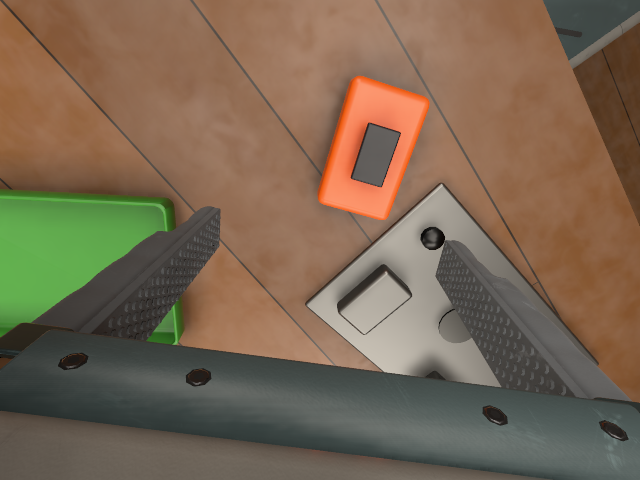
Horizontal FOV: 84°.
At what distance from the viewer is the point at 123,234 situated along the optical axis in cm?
40.8

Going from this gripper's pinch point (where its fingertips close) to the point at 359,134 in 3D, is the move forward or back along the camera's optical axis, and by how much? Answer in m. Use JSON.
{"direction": "forward", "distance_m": 0.140}

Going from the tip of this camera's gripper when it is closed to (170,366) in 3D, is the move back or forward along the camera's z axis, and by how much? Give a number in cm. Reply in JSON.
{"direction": "back", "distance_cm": 13.8}

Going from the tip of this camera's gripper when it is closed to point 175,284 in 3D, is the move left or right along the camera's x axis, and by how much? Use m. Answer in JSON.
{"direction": "left", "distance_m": 0.066}

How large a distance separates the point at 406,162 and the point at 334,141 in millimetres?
76

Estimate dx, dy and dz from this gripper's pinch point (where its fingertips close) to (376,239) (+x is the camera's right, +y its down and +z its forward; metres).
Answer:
(0.060, -0.002, 0.212)

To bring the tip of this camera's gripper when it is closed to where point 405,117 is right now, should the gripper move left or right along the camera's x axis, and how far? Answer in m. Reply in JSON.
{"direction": "right", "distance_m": 0.076}

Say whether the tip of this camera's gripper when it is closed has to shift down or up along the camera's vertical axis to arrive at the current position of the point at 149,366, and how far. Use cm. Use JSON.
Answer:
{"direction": "down", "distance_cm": 2.3}

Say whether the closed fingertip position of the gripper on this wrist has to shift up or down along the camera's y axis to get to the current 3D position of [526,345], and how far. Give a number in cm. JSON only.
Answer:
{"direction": "down", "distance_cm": 3.3}

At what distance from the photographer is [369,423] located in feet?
0.212

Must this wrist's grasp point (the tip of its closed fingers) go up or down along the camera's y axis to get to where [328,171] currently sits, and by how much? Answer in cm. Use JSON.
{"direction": "up", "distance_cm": 7.1}

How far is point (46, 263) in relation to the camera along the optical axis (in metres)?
0.417

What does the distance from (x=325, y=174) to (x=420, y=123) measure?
0.344 feet

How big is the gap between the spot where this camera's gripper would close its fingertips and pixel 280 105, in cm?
21.9

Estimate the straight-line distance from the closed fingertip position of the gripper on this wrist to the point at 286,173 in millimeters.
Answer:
205

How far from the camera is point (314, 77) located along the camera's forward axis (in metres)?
0.360

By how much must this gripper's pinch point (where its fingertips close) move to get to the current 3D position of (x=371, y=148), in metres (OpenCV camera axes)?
(0.042, -0.088, 0.129)

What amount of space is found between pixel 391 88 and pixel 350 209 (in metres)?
0.123

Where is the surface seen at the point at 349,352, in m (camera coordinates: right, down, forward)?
(0.040, 0.152, 0.481)

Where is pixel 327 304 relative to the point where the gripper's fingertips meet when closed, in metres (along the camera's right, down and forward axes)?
(0.003, 0.079, 0.237)
